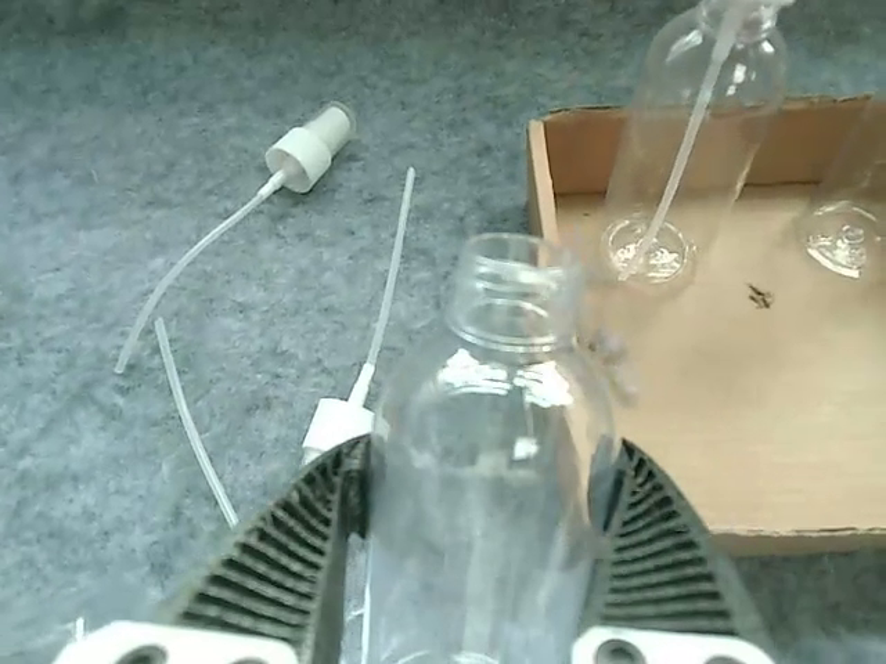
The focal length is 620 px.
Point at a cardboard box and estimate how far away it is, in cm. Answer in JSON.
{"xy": [762, 407], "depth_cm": 21.3}
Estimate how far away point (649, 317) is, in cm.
23.2
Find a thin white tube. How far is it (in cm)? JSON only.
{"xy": [216, 487], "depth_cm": 20.6}
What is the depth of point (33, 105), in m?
0.31
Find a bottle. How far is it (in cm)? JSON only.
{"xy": [493, 446], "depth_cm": 10.0}
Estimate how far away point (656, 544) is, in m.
0.09
